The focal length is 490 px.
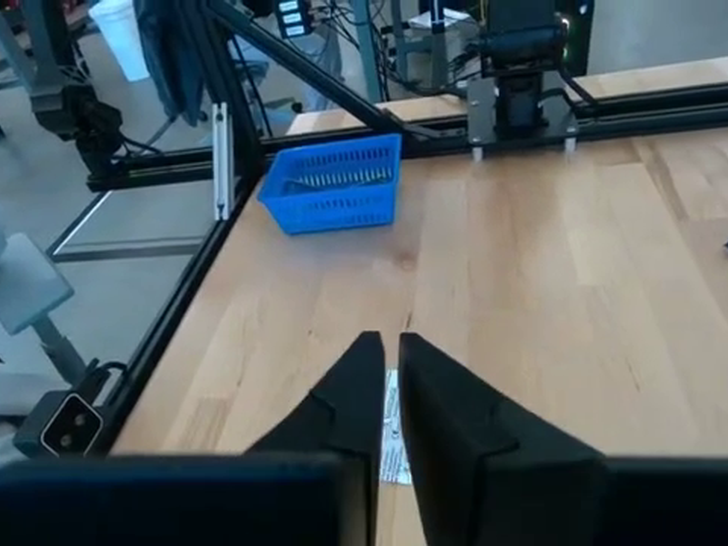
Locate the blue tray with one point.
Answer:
[331,185]

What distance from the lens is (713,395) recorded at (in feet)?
1.089

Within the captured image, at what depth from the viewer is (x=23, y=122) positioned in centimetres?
401.2

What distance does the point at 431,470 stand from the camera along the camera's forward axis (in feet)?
0.268

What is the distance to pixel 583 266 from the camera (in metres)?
0.444

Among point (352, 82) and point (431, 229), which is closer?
point (431, 229)

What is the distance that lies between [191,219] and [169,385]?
2.048 metres

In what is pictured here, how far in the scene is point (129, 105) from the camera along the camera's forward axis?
3.529 meters

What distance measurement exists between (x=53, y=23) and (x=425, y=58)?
108.14 inches

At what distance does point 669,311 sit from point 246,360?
0.348 m

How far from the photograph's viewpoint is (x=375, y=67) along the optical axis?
186.8 cm

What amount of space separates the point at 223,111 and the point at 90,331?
1544 mm

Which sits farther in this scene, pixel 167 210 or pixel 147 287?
pixel 167 210

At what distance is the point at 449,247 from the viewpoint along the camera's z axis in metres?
0.497

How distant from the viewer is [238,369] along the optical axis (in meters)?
0.428

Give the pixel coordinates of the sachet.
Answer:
[393, 445]

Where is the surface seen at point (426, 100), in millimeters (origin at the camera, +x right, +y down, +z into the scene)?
(99, -271, 776)

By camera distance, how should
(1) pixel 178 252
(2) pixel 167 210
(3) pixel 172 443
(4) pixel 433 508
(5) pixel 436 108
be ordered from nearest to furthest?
1. (4) pixel 433 508
2. (3) pixel 172 443
3. (5) pixel 436 108
4. (1) pixel 178 252
5. (2) pixel 167 210

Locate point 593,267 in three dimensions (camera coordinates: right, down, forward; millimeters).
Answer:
(202, -5, 440)
